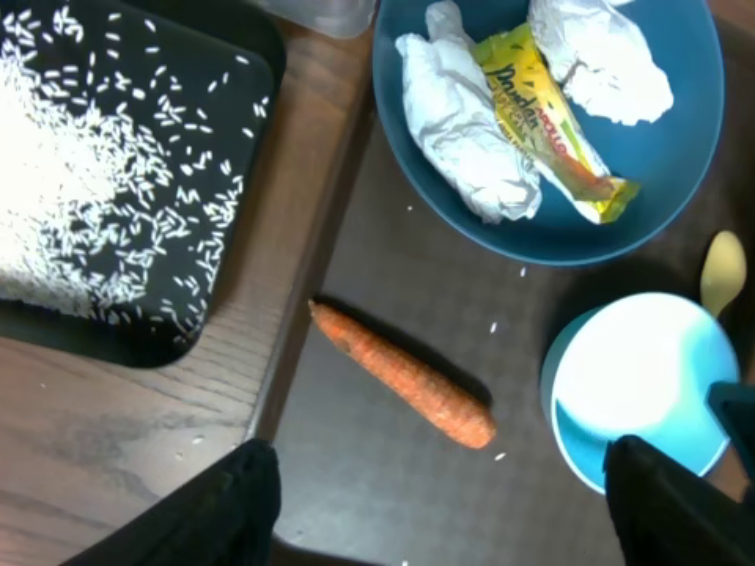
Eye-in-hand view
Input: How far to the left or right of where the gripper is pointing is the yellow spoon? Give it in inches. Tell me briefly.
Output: 7.6 in right to line up with the yellow spoon.
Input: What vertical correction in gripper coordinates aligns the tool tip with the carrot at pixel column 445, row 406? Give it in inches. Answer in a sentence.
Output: The TCP, moving up or down in the end effector's frame to center on the carrot at pixel column 445, row 406, needs to go 4.6 in down.
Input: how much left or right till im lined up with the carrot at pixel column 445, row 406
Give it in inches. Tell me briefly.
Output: About 0.2 in right.
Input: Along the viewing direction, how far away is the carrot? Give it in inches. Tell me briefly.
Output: Somewhere near 11.4 in.
